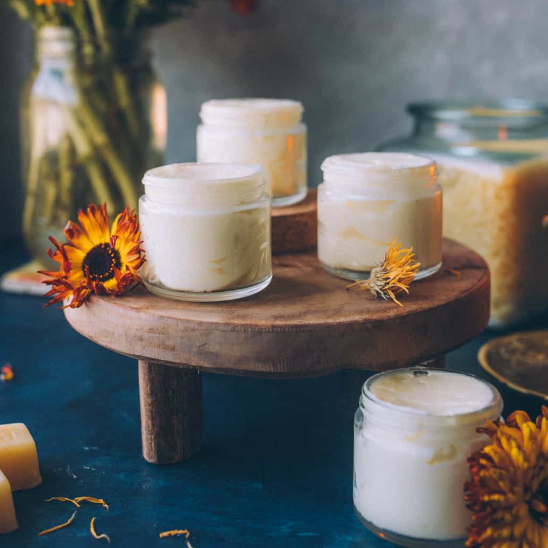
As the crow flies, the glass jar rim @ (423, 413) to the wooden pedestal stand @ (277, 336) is 3 in.
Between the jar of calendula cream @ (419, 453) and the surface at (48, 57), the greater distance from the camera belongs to the surface at (48, 57).
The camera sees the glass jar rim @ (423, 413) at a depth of 20 in.
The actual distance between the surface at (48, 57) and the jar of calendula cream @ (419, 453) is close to 16 in.
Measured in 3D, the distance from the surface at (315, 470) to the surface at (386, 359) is 3 in.
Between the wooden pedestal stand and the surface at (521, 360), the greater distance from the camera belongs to the surface at (521, 360).
